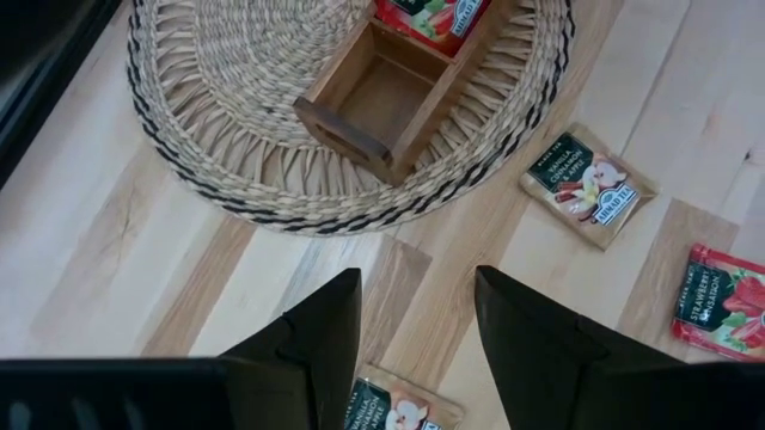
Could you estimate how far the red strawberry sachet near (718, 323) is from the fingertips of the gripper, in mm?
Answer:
258 millimetres.
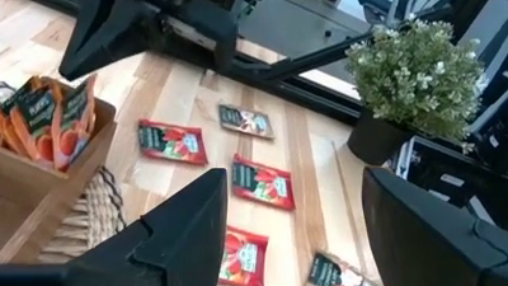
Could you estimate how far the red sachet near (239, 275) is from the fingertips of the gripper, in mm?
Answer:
270 millimetres.
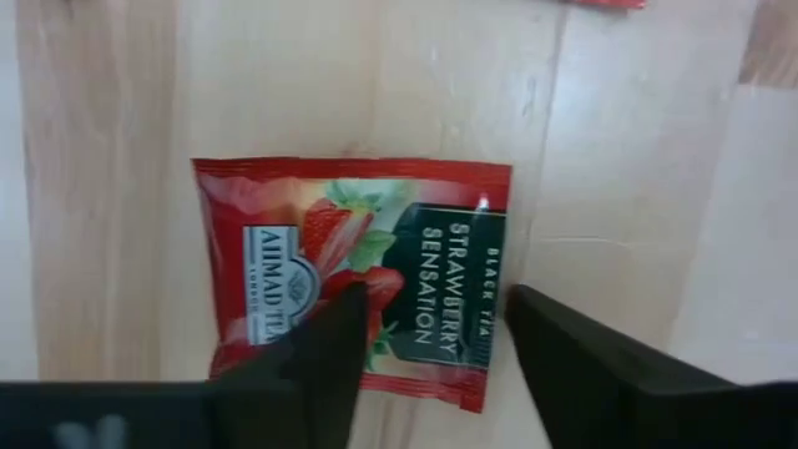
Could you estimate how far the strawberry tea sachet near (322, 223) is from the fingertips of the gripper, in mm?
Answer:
41 millimetres.
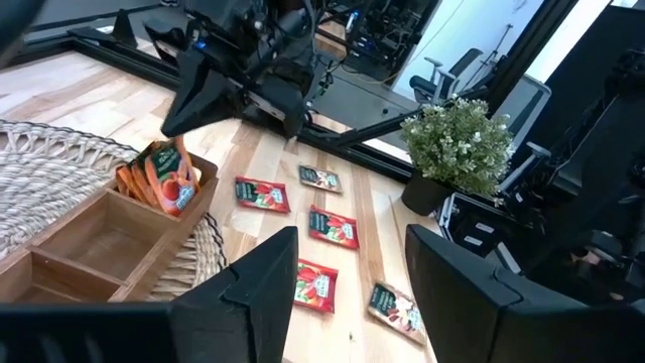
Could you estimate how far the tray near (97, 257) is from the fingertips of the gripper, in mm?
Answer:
274 millimetres.
